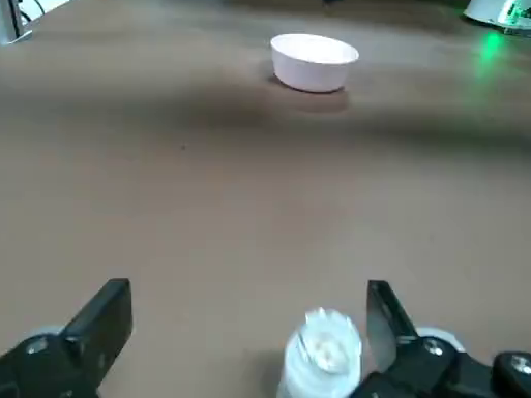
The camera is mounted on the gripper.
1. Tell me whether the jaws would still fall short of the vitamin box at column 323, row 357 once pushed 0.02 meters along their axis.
no
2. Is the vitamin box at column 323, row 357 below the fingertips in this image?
yes
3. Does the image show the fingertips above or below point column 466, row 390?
above
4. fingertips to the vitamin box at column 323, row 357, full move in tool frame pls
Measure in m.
right: 0.029 meters, down: 0.036 meters, forward: 0.009 meters
